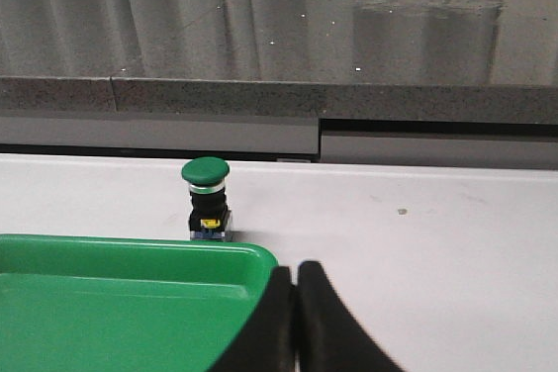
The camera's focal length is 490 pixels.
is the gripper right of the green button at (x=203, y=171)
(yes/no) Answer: Yes
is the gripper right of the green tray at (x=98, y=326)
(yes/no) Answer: Yes
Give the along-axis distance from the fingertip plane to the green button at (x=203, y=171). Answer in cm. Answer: 25.9cm
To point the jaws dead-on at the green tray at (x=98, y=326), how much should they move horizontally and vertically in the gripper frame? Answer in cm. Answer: Left by 13.9cm / down by 15.3cm
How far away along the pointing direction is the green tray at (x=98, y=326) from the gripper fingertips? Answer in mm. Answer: 182mm
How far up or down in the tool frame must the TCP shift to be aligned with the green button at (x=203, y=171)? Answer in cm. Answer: Down by 6.7cm
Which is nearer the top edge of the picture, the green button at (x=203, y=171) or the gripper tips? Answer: The green button at (x=203, y=171)
